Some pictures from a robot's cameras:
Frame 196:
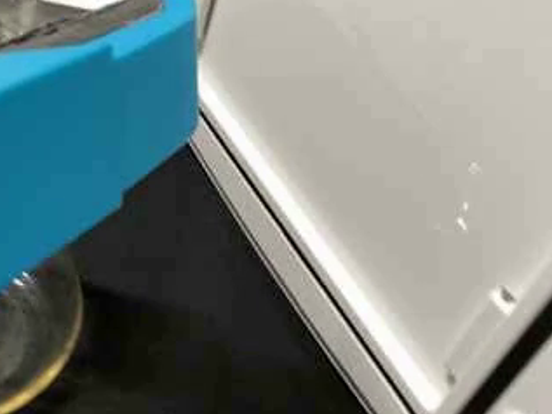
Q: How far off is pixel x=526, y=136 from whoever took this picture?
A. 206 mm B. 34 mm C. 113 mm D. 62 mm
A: A.
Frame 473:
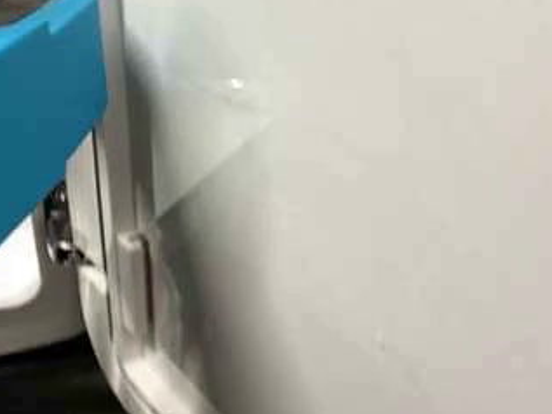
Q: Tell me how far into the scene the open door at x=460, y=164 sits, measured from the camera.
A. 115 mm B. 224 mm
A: A.
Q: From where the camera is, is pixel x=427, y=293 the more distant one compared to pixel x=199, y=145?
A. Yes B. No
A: B.
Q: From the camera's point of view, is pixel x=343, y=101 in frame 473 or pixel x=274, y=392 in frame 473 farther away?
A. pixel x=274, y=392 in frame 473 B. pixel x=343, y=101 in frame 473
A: A.
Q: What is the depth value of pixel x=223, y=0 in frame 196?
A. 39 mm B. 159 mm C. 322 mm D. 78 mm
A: C.
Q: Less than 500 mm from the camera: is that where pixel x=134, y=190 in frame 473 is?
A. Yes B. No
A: A.
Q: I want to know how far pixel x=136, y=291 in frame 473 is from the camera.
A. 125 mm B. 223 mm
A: B.
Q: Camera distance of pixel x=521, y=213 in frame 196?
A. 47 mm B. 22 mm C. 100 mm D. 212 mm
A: D.
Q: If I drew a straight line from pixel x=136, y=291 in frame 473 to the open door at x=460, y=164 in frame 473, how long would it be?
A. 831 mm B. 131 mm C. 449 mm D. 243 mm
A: B.
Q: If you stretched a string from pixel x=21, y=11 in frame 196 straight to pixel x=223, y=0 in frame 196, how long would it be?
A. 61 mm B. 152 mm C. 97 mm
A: B.
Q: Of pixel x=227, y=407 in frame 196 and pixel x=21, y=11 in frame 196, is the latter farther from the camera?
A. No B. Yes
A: A.
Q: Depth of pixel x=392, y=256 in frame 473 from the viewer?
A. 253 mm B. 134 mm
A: B.
